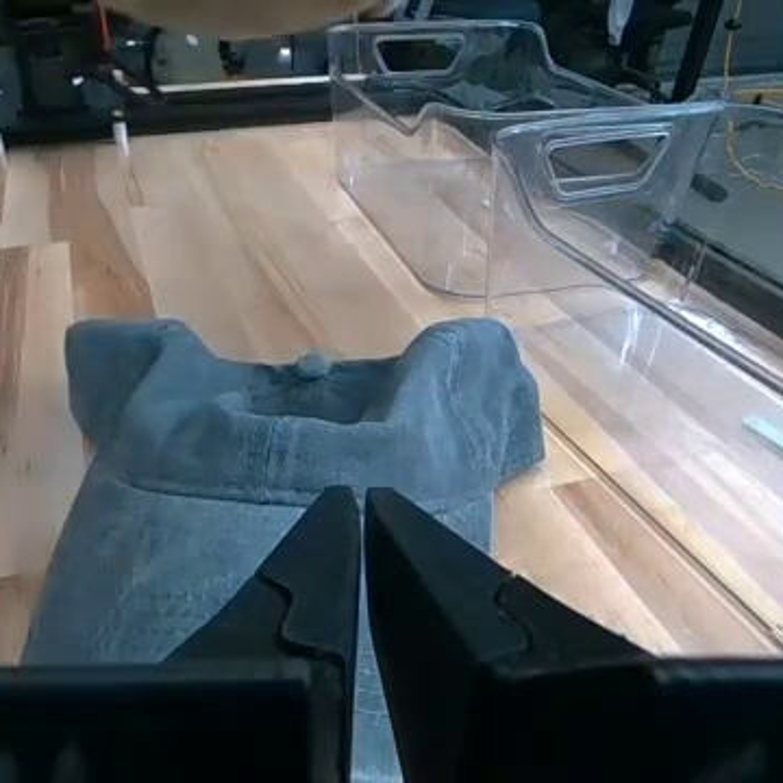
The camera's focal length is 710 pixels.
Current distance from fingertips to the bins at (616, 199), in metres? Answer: The bins at (616, 199) is 0.34 m away.
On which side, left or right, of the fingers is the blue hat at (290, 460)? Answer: Hmm, left.
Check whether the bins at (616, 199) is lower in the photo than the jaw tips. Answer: No.
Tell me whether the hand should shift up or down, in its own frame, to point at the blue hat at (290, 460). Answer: Move the gripper down.
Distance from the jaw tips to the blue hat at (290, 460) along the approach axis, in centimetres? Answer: Something like 10 cm.
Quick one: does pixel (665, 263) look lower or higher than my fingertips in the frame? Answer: In the frame, pixel (665, 263) appears higher than the fingertips.
